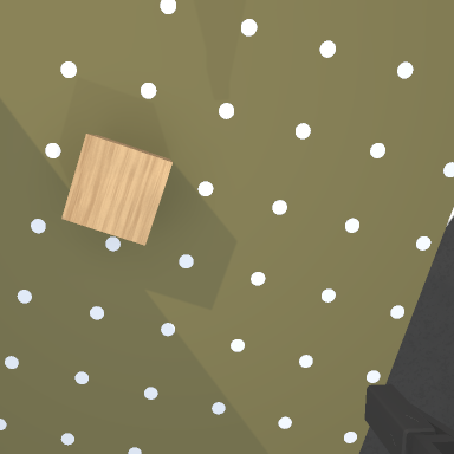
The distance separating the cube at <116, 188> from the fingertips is 10.8 cm.
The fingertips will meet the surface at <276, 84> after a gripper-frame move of 5.8 cm to the right, 10.3 cm up and 13.4 cm forward.
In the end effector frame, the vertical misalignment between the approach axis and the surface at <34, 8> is 14.1 cm up.
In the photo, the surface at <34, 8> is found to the left of the gripper.
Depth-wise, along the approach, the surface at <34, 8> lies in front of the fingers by 13.4 cm.
